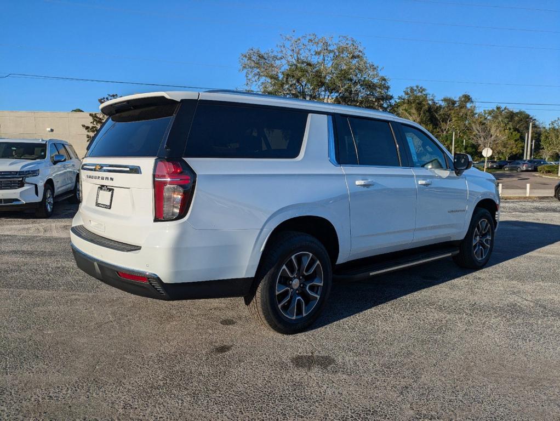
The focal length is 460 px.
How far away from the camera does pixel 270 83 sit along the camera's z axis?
109ft

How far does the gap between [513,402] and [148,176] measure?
279cm

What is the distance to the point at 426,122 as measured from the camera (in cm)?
6431

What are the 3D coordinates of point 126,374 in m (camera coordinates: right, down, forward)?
(-1.04, 1.12, 3.14)

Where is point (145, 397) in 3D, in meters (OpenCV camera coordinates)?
(-0.83, 1.16, 2.86)

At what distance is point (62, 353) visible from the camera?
344 centimetres

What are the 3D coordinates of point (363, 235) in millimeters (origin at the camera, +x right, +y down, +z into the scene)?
(791, 241, 4379)

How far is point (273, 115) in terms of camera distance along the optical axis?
389cm

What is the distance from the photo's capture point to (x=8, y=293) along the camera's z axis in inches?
191

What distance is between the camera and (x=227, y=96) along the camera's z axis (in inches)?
142

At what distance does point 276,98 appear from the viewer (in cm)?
396

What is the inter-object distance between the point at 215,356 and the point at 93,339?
105 centimetres

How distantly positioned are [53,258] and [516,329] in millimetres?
5789

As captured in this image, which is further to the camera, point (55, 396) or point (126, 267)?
point (126, 267)

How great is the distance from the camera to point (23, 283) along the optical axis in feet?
17.1

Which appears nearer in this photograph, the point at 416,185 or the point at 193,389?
the point at 193,389

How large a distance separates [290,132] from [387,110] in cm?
3172

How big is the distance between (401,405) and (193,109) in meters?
2.45

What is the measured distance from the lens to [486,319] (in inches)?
169

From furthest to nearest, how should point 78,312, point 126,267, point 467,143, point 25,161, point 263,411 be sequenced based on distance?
point 467,143, point 25,161, point 78,312, point 126,267, point 263,411

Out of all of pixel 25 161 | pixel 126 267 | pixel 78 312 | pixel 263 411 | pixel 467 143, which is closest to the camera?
pixel 263 411

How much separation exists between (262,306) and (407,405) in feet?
4.24
